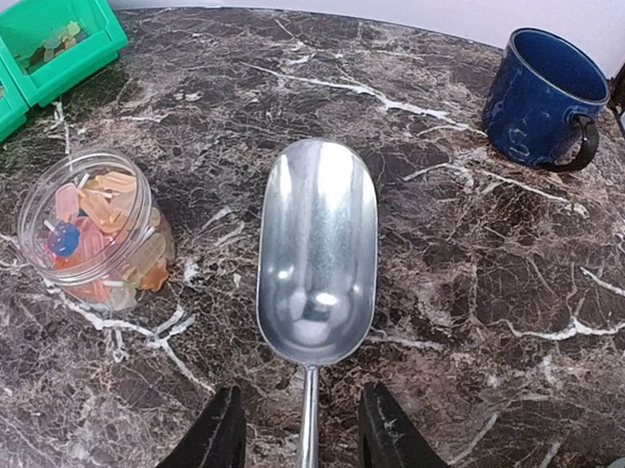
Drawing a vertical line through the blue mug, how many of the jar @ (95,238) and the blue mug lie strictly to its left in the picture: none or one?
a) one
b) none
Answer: a
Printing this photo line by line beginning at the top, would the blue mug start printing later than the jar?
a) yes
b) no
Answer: b
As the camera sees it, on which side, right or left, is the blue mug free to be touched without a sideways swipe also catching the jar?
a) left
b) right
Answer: b
